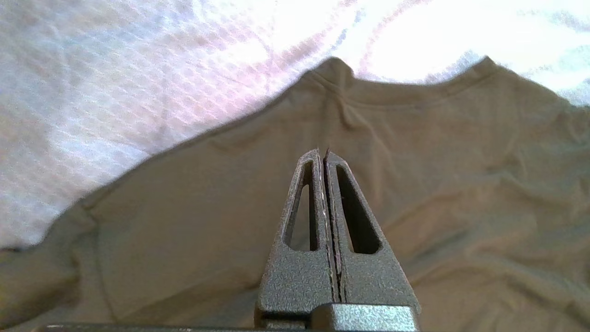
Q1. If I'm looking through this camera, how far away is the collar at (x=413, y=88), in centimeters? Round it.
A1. About 24 cm

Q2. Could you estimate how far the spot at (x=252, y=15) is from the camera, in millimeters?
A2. About 202 mm

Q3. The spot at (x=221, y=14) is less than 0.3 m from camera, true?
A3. Yes

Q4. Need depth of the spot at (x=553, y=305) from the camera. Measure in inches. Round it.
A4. About 11 in

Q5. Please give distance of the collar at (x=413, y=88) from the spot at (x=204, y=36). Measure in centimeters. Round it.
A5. About 16 cm

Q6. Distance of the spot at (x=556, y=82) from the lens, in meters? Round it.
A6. About 0.32 m

